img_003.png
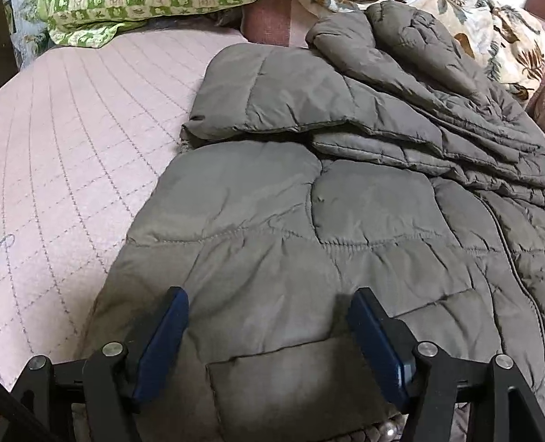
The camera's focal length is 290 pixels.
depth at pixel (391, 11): 23.2 centimeters.
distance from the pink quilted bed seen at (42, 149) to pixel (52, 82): 23.3 centimeters.
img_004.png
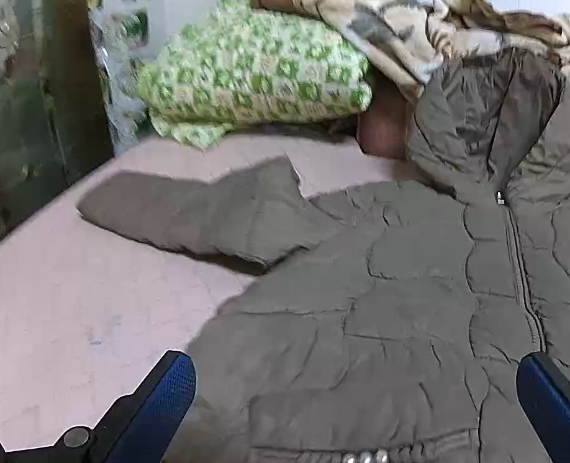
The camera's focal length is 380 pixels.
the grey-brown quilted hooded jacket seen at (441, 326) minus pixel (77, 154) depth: -77.9 centimeters.
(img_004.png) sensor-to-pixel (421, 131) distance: 52.8 centimeters.
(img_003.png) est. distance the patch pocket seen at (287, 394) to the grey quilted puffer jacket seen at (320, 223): 8.7 centimeters.
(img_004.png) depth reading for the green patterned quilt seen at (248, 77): 68.6 centimeters.
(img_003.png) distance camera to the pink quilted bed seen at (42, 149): 21.1 centimeters.
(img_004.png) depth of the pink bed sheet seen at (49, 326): 34.6 centimeters.
